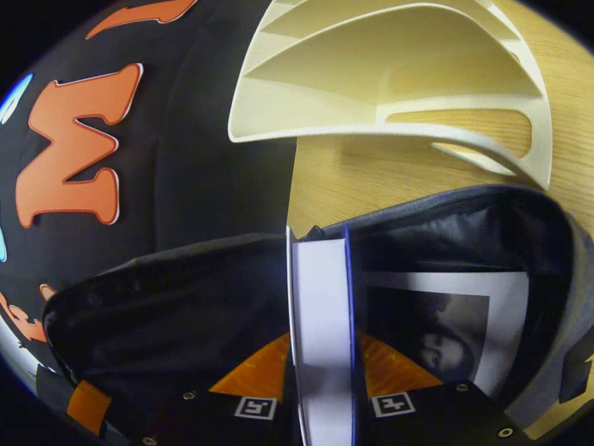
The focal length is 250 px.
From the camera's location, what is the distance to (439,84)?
0.538ft

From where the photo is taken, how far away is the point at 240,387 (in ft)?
0.243

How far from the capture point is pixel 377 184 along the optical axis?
0.954ft

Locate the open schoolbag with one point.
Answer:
(194,314)

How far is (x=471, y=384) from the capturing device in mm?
51

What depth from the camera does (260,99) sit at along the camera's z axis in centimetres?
21.5

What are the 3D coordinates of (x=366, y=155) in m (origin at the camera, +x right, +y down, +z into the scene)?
(0.095, -0.108, 0.314)

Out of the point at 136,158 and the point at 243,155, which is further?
the point at 243,155

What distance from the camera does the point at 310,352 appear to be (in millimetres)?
111

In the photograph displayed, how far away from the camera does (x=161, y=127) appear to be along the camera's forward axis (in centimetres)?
40.5

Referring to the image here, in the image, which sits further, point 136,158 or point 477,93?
point 136,158

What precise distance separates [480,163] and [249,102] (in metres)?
0.222

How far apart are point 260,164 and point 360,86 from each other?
1.165 ft

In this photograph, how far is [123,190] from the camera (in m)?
0.393

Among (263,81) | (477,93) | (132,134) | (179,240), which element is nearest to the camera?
(477,93)

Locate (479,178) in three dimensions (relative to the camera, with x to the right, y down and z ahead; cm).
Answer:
(15.5, -4.6, 15.8)

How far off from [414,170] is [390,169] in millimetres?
40
